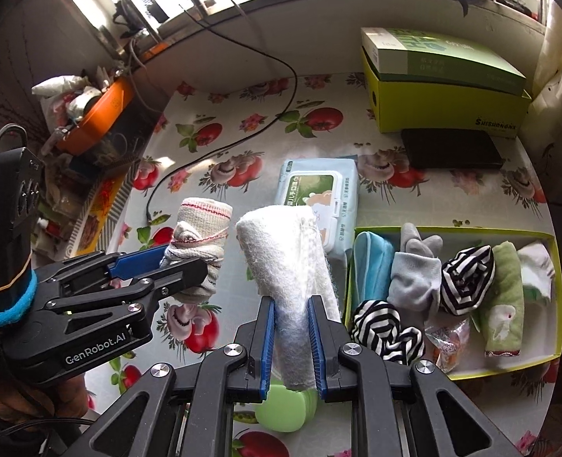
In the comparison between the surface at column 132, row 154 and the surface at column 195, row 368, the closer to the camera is the surface at column 195, row 368.
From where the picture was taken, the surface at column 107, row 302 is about ten centimetres away.
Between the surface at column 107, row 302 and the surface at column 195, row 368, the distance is seven centimetres.
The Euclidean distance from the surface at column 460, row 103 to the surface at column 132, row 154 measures seventy-five centimetres.
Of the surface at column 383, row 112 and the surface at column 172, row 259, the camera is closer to the surface at column 172, row 259.
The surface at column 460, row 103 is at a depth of twenty-four centimetres.
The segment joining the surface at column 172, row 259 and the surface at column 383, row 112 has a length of thirty-three centimetres.
